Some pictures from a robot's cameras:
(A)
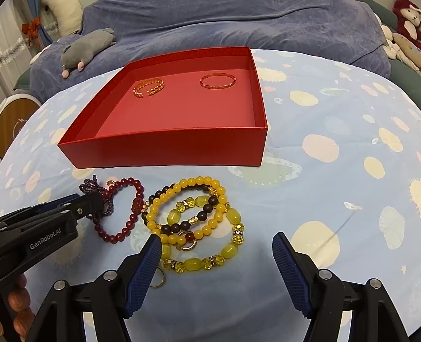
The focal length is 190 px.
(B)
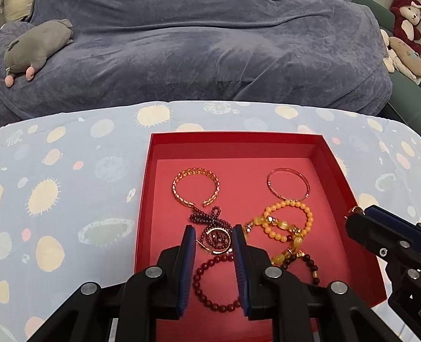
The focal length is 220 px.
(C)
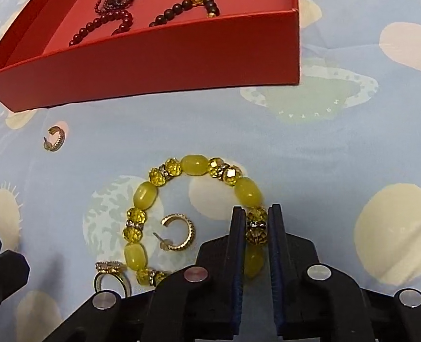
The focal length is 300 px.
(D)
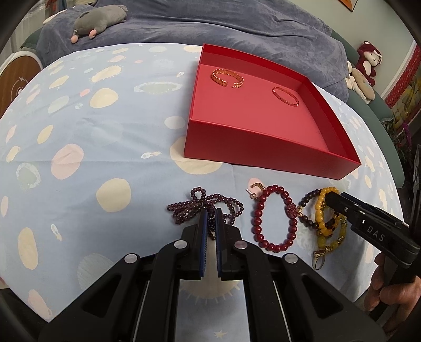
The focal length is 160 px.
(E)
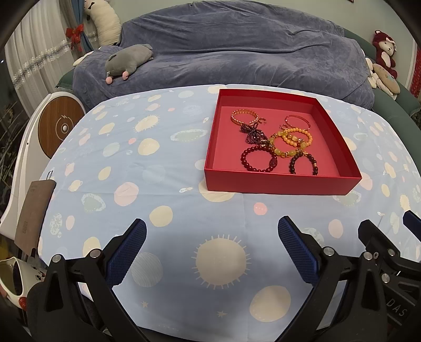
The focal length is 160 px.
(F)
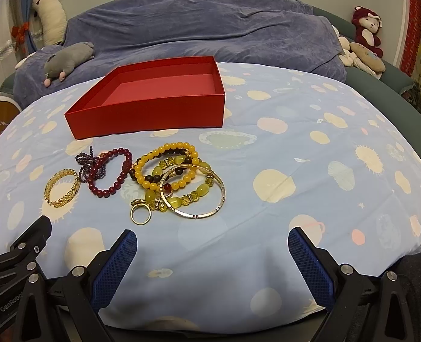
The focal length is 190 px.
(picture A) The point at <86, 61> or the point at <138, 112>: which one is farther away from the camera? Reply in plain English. Measured from the camera, the farther of the point at <86, 61> and the point at <138, 112> is the point at <86, 61>.
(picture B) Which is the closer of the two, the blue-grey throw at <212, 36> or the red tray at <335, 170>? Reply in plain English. In the comparison between the blue-grey throw at <212, 36> and the red tray at <335, 170>, the closer to the camera is the red tray.
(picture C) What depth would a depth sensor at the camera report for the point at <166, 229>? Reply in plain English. Relative to the camera, the point at <166, 229> sits at a depth of 140 mm.
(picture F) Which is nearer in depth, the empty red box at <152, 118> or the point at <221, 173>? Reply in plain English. Comparing the empty red box at <152, 118> and the point at <221, 173>, the smaller distance from the camera belongs to the point at <221, 173>.
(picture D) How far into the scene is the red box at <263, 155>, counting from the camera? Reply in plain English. The camera depth at the red box at <263, 155> is 152 mm.
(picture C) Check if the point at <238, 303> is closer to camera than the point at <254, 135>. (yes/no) Yes.
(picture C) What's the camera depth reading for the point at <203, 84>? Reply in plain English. Seen from the camera, the point at <203, 84> lies at a depth of 159 mm.
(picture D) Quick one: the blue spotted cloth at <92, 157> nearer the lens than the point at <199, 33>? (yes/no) Yes.
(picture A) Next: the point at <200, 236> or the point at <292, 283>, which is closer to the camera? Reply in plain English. From the camera's viewpoint, the closer of the point at <200, 236> and the point at <292, 283> is the point at <292, 283>.
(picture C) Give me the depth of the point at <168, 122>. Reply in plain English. Along the camera's viewing axis, the point at <168, 122> is 163 mm out.
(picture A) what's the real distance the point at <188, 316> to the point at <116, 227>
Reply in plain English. Between the point at <188, 316> and the point at <116, 227>, the distance is 106 mm.
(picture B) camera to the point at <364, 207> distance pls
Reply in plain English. In camera coordinates, the point at <364, 207> has a depth of 265 mm.
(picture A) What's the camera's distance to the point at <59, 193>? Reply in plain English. Looking through the camera, the point at <59, 193> is about 199 mm away.
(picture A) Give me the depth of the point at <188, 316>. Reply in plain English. The depth of the point at <188, 316> is 110 mm.
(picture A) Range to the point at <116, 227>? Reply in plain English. In camera coordinates, the point at <116, 227> has a depth of 162 mm.
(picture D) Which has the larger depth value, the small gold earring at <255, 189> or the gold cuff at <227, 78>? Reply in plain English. Comparing the small gold earring at <255, 189> with the gold cuff at <227, 78>, the object at greater depth is the gold cuff.
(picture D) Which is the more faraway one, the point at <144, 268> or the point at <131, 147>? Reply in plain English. When the point at <144, 268> and the point at <131, 147> are compared by camera distance, the farther is the point at <131, 147>.
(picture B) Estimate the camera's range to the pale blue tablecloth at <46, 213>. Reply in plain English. From the lens, the pale blue tablecloth at <46, 213> is about 230 mm away.
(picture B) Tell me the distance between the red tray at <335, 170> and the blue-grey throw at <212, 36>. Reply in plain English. The Euclidean distance from the red tray at <335, 170> to the blue-grey throw at <212, 36> measures 800 mm.
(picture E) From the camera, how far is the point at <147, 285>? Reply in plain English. The point at <147, 285> has a depth from the camera of 154 mm.
